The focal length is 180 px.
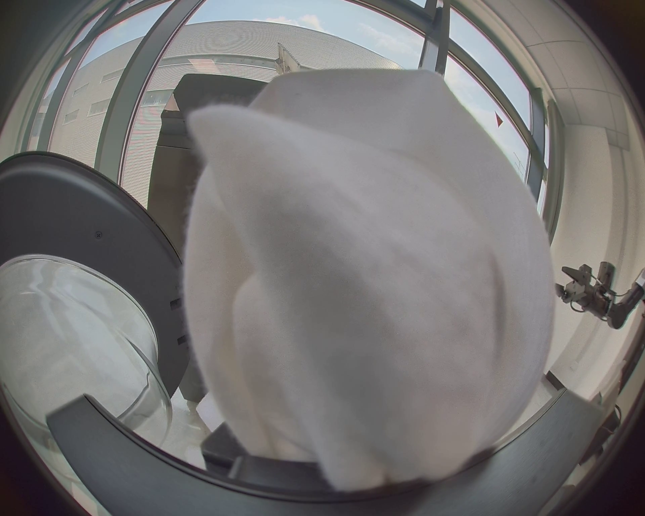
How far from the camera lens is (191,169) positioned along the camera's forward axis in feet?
0.66

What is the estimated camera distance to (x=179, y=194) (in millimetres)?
211

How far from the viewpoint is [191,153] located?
0.19 metres

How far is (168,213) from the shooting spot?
0.708ft

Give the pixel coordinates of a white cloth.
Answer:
[362, 282]

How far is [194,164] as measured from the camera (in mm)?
200

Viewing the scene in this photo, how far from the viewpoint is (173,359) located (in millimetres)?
221

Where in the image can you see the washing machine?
(202,94)

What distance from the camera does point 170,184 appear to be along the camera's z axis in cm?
20.1

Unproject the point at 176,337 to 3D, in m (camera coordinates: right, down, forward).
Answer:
(-0.243, 0.134, 0.222)

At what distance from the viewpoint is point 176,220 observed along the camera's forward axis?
222 mm
